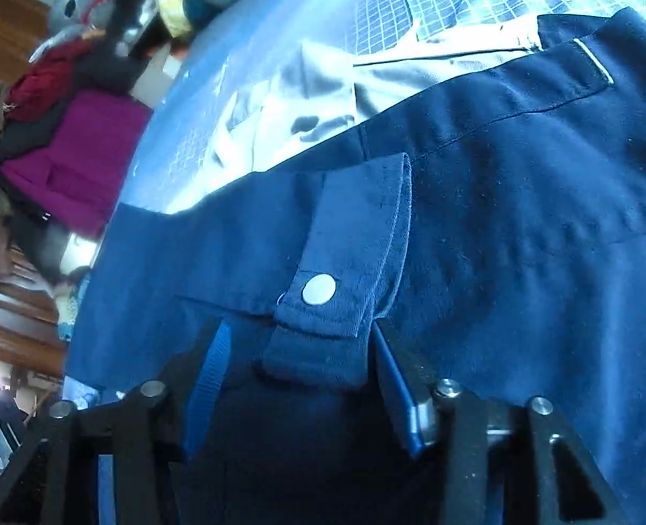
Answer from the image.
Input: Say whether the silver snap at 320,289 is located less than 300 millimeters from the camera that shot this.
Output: Yes
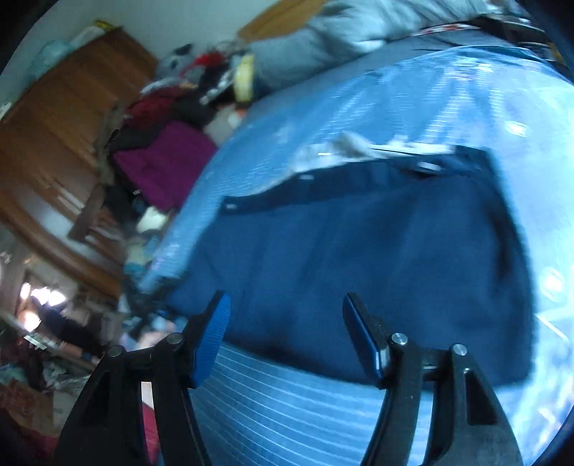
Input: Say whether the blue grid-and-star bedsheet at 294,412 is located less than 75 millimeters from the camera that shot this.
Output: No
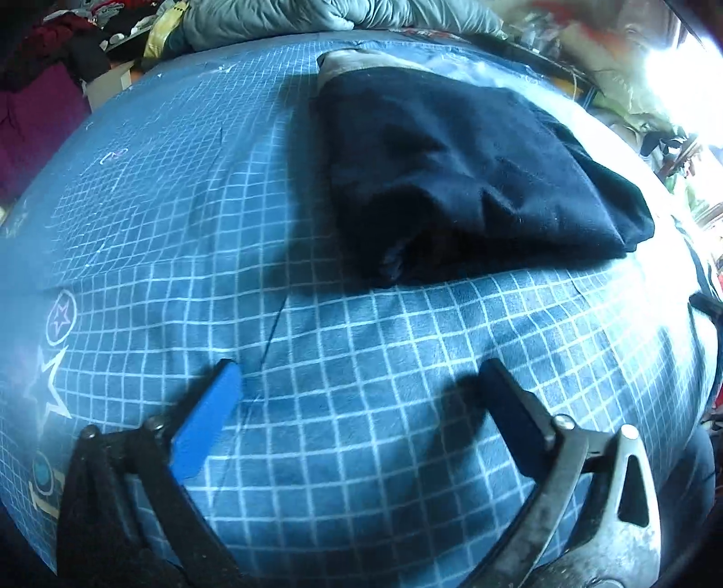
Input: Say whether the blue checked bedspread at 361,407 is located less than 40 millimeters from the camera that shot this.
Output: No
